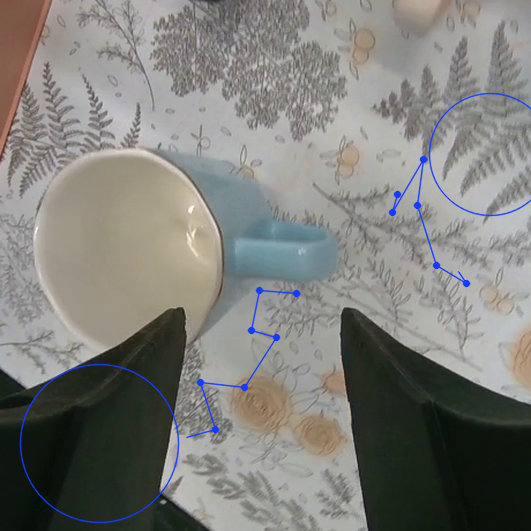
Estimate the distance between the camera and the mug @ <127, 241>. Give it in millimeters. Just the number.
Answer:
206
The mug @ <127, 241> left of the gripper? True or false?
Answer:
true
